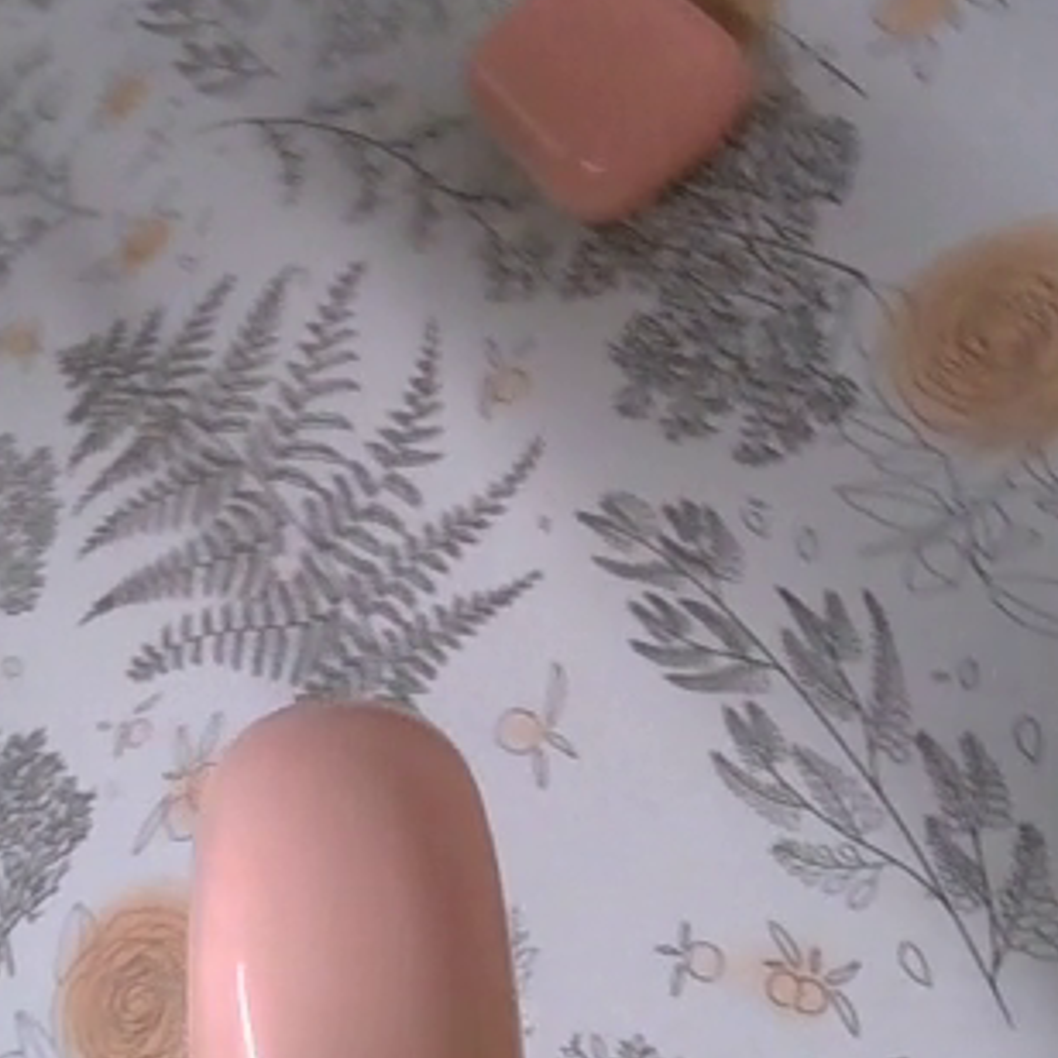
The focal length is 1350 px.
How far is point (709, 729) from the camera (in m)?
0.220
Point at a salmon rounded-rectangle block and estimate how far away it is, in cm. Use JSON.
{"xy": [613, 84], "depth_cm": 25.9}
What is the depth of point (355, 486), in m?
0.278
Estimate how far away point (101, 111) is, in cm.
37.7
